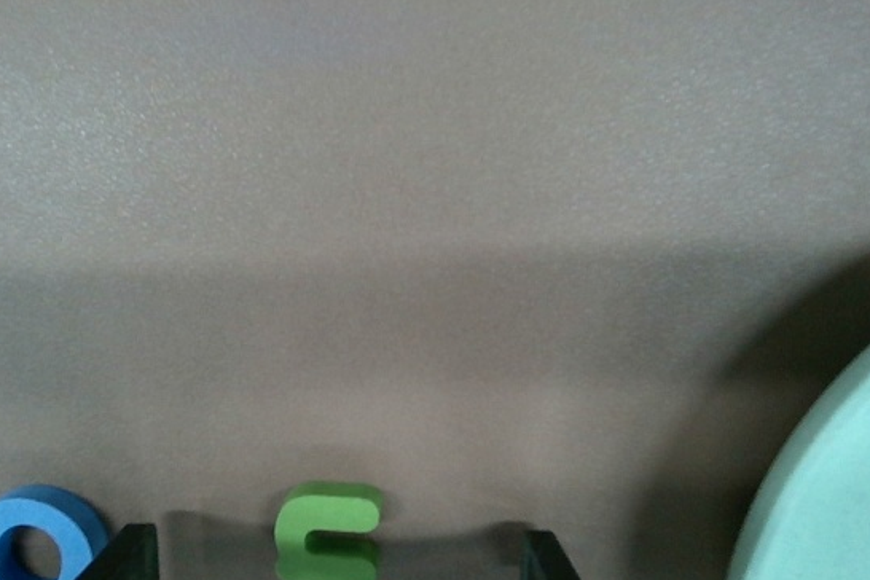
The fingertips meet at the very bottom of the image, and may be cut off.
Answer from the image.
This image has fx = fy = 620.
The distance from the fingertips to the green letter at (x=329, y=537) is 2.0 cm.
